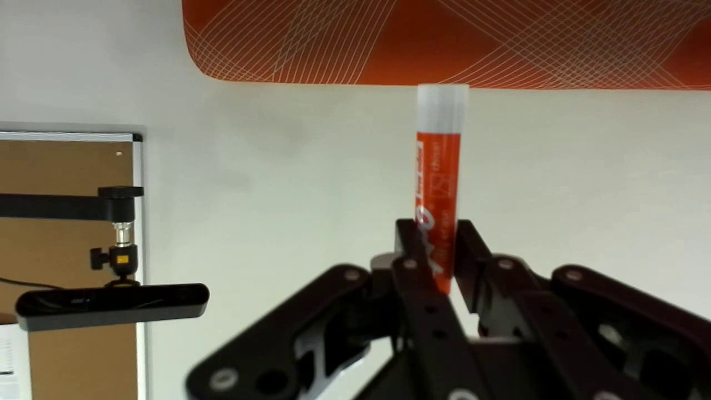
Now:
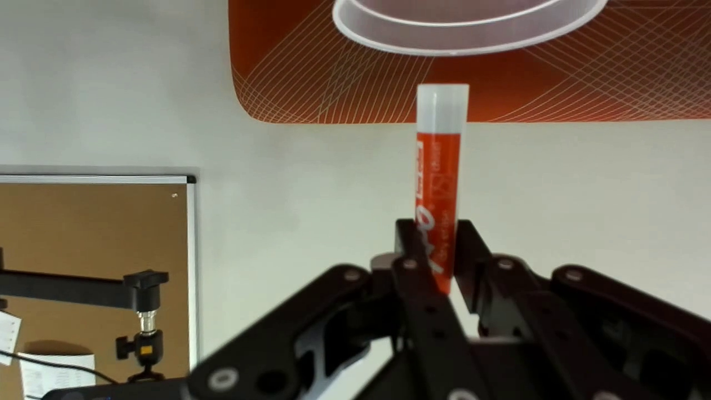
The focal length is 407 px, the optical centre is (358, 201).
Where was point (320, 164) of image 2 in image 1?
[272, 125]
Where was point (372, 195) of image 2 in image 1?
[323, 157]
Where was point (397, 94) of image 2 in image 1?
[350, 53]
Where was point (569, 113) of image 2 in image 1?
[501, 79]
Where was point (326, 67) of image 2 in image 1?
[282, 24]
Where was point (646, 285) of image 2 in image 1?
[561, 239]
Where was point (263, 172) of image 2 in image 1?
[214, 132]
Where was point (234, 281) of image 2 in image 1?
[183, 242]
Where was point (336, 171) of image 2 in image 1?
[289, 133]
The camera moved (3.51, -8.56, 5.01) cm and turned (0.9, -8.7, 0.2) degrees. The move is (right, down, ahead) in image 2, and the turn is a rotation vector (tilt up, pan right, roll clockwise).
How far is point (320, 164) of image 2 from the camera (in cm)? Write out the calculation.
In image 1: (272, 125)
Lens distortion: small
Without the rotation = (272, 125) rotated by (-0.9, 8.7, -0.2) degrees = (335, 133)
Shift in y = 133 − 164 = -31 px
Pixels from centre = 133 − 201 = -68 px
Depth = (focal length × move down − pixels from centre × move ahead) / shift = (407 × (-8.56) − (-68) × 5.01) / (-31) = (-3483.92 − (-340.68)) / (-31) = -3143.24 / (-31) = 101.4 cm
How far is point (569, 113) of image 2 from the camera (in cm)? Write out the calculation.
In image 1: (501, 79)
Lens distortion: small
Without the rotation = (501, 79) rotated by (-0.9, 8.7, -0.2) degrees = (574, 77)
Shift in y = 77 − 113 = -36 px
Pixels from centre = 77 − 201 = -124 px
Depth = (focal length × move down − pixels from centre × move ahead) / shift = (407 × (-8.56) − (-124) × 5.01) / (-36) = (-3483.92 − (-621.24)) / (-36) = -2862.68 / (-36) = 79.5 cm
